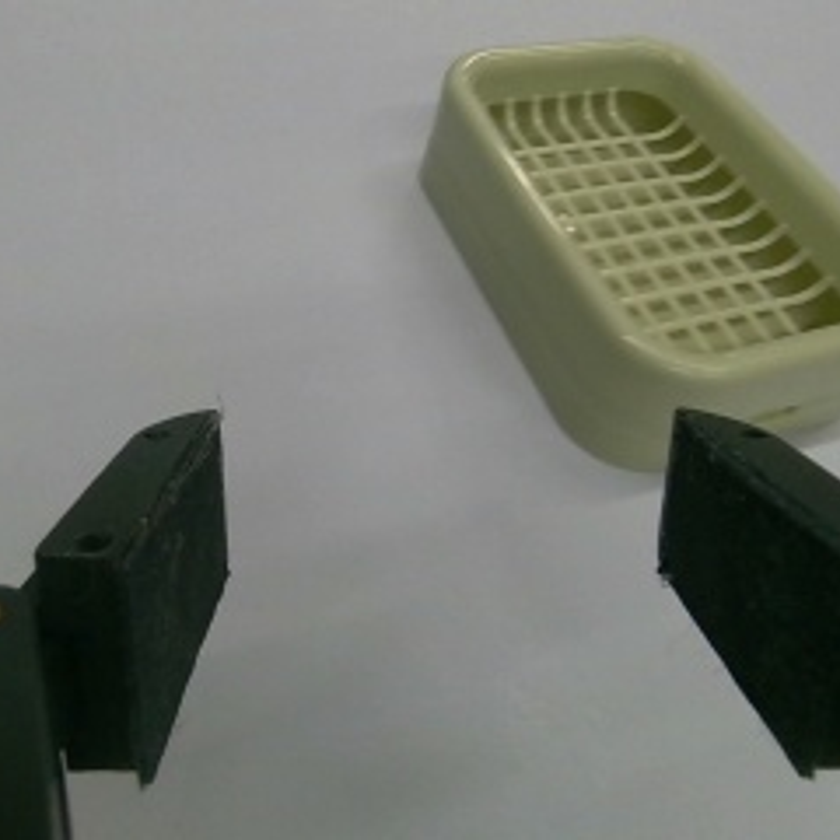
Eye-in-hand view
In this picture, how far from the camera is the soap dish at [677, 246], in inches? 7.8 in
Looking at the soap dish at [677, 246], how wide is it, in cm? 13.2 cm
